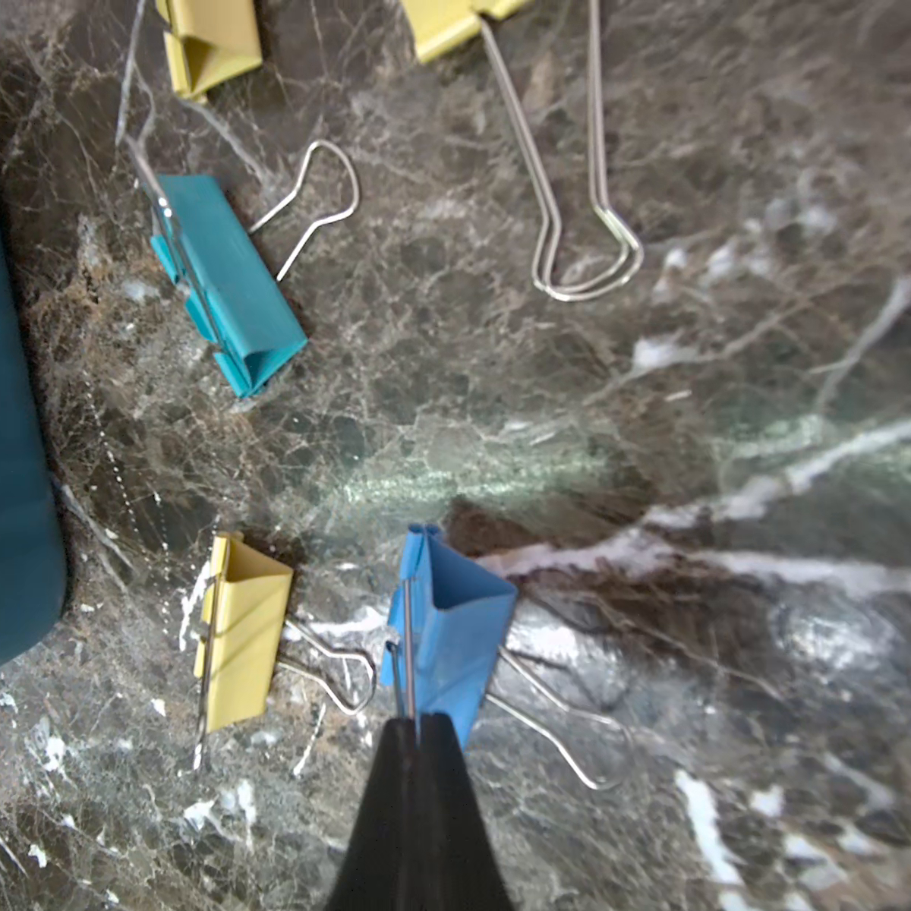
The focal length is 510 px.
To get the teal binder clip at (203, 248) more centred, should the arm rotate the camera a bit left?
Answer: yes
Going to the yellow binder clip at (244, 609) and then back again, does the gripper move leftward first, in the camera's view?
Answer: yes
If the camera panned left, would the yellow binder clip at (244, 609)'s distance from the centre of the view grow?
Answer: no
